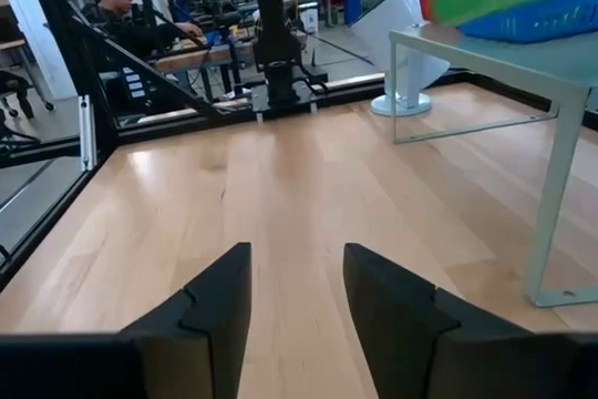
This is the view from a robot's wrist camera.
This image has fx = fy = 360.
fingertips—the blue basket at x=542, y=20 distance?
278 mm
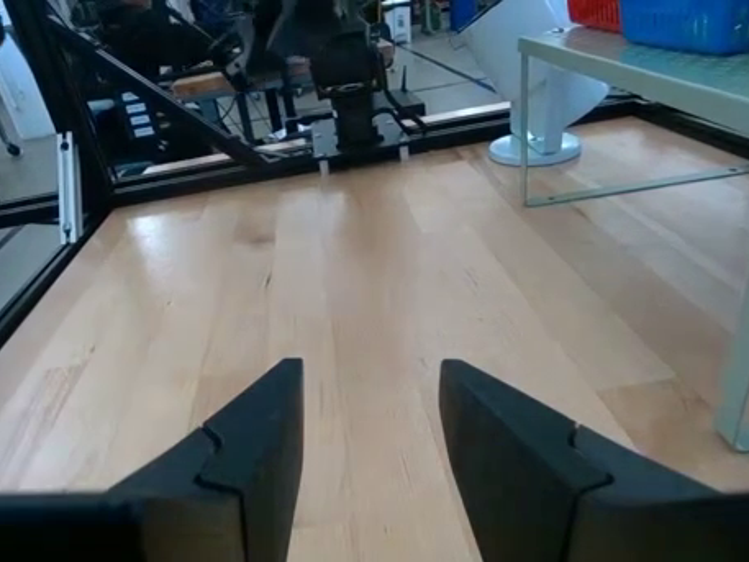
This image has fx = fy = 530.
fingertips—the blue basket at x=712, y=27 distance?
282 mm
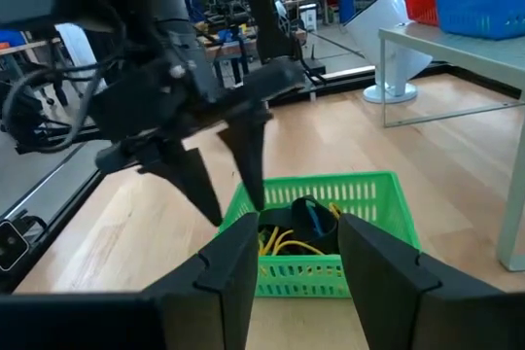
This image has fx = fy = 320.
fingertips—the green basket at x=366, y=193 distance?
210 mm
